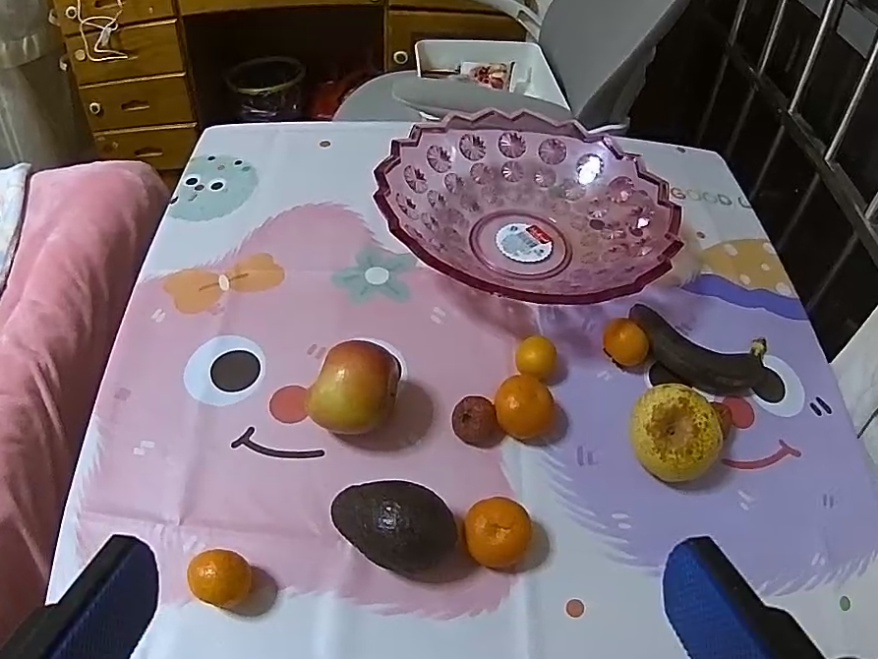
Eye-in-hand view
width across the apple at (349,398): 54 mm
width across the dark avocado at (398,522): 70 mm
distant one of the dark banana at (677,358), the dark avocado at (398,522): the dark banana
